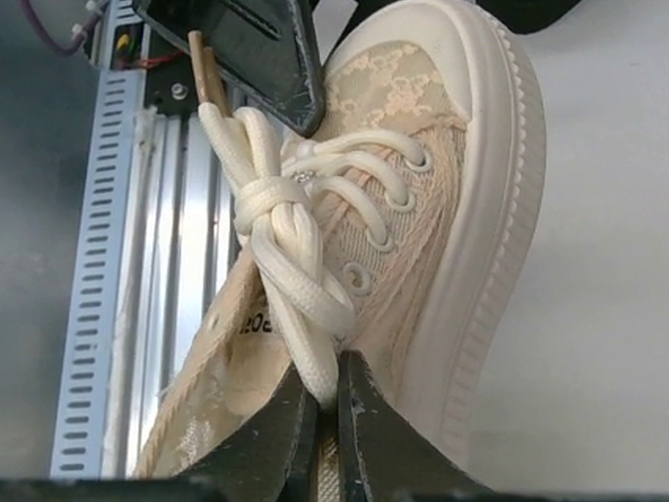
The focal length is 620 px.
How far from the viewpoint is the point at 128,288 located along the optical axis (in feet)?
1.56

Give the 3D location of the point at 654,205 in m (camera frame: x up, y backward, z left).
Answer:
(0.031, -0.423, -0.221)

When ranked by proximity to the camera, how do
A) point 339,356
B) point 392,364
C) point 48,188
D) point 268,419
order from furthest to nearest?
point 48,188, point 392,364, point 339,356, point 268,419

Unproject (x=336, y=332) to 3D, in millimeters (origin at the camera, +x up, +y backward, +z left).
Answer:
(-17, -125, 0)

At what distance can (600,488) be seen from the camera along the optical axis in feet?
1.19

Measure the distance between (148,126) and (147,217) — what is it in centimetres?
8.5

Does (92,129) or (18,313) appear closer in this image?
(18,313)

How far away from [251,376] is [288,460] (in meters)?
0.07

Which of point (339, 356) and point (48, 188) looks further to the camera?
point (48, 188)

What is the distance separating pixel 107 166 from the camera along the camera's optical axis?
52.7cm

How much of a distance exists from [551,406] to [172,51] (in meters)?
0.42

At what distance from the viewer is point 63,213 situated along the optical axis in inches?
20.35

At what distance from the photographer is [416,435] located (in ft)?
0.31

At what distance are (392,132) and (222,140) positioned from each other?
5.5 centimetres

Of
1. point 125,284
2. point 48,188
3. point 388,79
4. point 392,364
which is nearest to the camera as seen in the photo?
point 392,364

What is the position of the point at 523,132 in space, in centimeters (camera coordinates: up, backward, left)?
(3.8, -19.9, -6.1)

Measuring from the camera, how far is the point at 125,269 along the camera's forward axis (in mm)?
483

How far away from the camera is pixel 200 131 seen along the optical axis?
1.719 feet

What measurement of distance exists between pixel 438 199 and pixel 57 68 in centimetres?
52.0

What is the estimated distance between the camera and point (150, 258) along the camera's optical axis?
48.4 cm

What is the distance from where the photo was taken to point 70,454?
434 mm

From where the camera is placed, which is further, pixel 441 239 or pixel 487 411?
pixel 487 411

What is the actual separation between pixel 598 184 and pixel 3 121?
0.51m
